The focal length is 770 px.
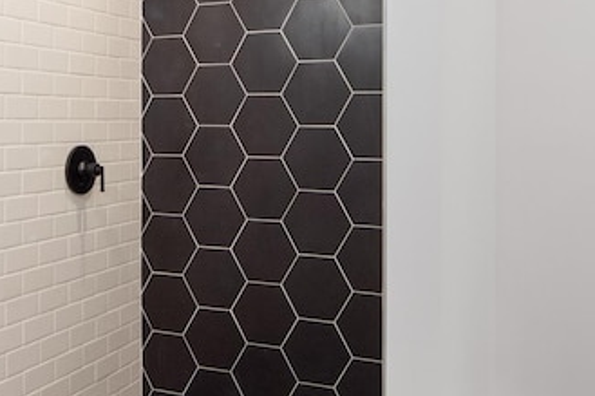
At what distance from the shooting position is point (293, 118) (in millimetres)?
2681

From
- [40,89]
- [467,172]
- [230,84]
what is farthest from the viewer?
[230,84]

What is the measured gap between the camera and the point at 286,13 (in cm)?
265

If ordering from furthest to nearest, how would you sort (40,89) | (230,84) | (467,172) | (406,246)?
(230,84) → (40,89) → (467,172) → (406,246)

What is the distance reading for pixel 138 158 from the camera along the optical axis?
2.88 meters

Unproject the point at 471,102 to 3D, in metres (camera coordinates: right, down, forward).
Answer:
(0.44, -0.25, 2.02)

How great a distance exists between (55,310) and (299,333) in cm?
85

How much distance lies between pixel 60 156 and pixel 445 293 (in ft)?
4.48

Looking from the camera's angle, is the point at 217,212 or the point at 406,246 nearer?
the point at 406,246

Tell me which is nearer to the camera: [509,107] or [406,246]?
[406,246]

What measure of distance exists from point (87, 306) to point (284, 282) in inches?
27.2

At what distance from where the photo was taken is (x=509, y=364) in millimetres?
2586

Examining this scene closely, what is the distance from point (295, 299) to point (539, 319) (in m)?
0.79

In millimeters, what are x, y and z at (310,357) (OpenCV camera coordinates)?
(39, 552, 2736)

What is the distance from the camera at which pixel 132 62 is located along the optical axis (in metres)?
2.82

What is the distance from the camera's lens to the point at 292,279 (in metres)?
2.74

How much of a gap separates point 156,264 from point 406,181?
151cm

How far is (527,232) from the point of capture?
8.29 ft

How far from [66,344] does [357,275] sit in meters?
1.00

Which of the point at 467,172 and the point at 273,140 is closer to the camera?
the point at 467,172

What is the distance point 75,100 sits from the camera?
8.16ft

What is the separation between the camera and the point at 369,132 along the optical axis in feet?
8.52

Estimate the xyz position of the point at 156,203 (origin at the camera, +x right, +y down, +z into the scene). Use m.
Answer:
(-0.54, 0.02, 2.89)
